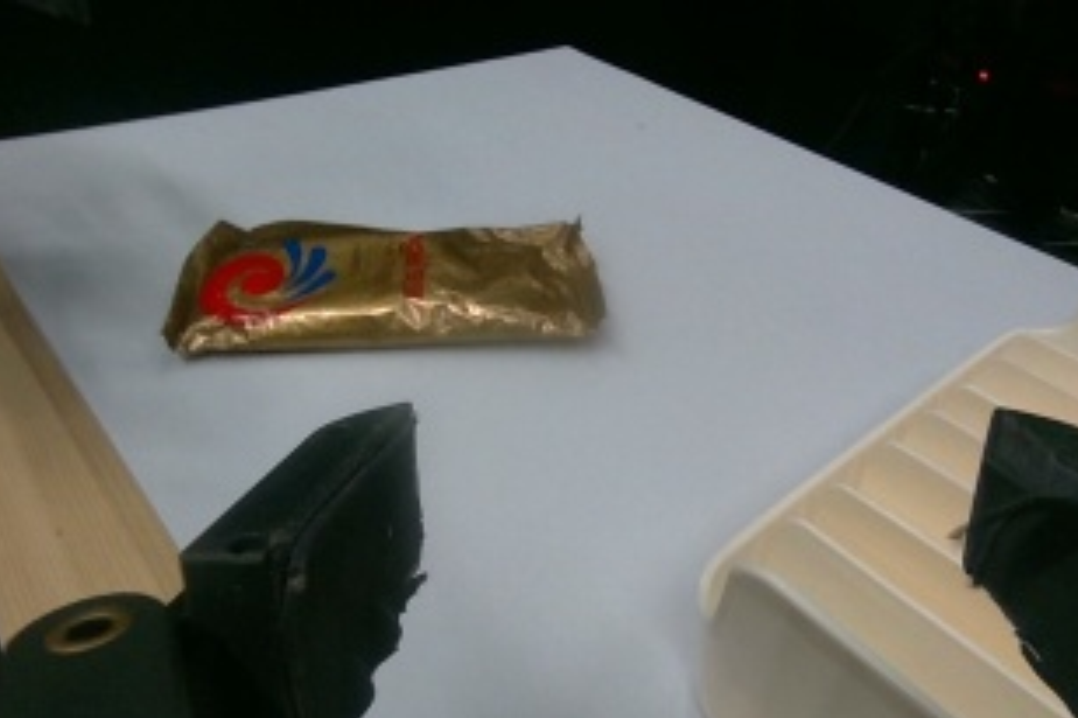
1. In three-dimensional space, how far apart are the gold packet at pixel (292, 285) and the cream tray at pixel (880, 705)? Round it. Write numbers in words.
thirty centimetres
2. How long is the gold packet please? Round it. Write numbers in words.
nineteen centimetres
